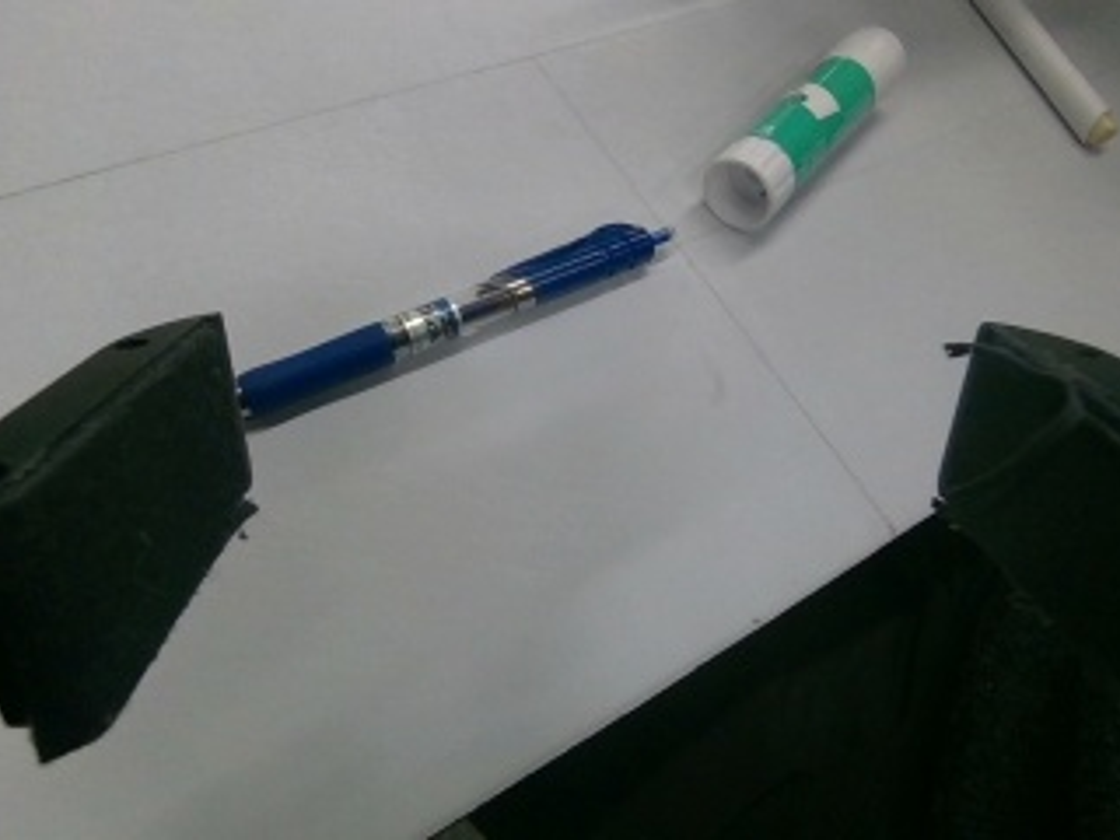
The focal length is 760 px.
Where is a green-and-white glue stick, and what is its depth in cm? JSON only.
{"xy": [768, 166], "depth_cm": 22.8}
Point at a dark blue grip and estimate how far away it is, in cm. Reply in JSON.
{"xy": [281, 383], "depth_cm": 18.7}
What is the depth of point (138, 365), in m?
0.07
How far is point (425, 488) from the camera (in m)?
0.19
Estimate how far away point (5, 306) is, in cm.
19.4
